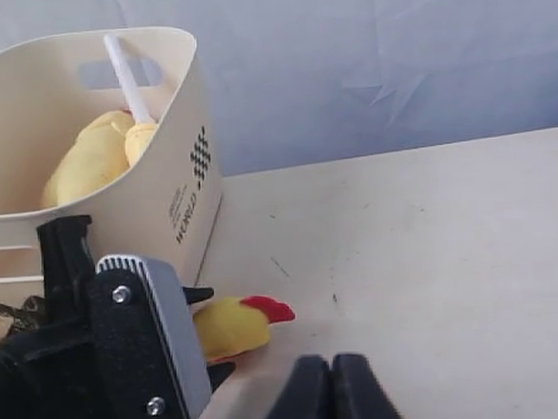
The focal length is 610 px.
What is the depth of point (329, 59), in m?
0.655
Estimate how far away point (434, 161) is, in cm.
57.5
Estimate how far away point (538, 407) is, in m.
0.372
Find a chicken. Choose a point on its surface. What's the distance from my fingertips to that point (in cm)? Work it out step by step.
Where the fingertips would meet: pixel (327, 398), depth ~ 12.0 cm
Chicken: pixel (230, 324), depth ~ 38.4 cm
Ahead = object depth - fingertip depth = 38.4 - 12.0 = 26.4 cm
Right of the fingertips ~ -6.2 cm
Down from the fingertips ~ 2.4 cm
Straight-line distance = sqrt(ahead**2 + right**2 + down**2) = sqrt(26.4**2 + (-6.2)**2 + 2.4**2) = 27.2 cm
